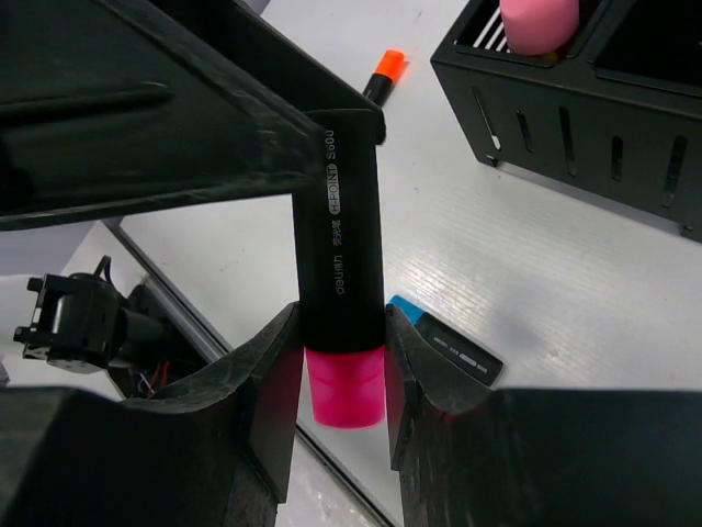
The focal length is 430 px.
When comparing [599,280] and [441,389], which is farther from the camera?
[599,280]

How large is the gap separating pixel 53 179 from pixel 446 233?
0.319 m

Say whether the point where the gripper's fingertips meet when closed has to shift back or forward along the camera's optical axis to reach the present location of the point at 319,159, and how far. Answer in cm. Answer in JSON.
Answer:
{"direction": "back", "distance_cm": 5.7}

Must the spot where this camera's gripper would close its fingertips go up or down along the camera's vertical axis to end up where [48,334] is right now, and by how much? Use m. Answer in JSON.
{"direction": "down", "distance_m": 0.046}

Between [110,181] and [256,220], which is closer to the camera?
[110,181]

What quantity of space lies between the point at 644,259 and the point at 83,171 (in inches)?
13.07

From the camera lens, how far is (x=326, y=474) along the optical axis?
0.089m

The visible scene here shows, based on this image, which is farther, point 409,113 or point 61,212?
point 409,113

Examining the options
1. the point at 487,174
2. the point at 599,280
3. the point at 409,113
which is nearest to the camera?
the point at 599,280

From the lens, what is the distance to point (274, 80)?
0.449 feet

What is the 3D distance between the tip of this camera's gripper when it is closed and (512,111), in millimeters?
206

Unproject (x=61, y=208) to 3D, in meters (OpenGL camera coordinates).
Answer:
(-0.066, 0.012, -0.095)

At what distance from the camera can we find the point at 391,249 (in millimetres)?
404

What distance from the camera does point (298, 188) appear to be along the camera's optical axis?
0.307 ft

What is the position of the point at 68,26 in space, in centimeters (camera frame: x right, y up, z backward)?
(-6.0, 4.8, -8.8)

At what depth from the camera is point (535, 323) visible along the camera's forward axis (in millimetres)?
320

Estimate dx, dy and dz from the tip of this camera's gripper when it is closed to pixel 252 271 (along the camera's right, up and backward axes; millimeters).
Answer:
(-115, 6, -332)

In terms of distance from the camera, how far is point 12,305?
36.7 centimetres

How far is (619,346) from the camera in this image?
0.949ft

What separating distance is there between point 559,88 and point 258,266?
0.347 meters

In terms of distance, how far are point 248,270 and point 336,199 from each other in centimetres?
38.5

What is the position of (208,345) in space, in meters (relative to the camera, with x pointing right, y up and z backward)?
(-0.167, -0.093, -0.472)

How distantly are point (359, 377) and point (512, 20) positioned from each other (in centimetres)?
24.6

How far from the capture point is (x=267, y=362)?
0.304 feet

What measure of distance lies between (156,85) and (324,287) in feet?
0.220

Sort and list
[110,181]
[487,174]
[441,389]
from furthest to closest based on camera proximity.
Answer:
1. [487,174]
2. [110,181]
3. [441,389]

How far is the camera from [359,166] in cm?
12.0
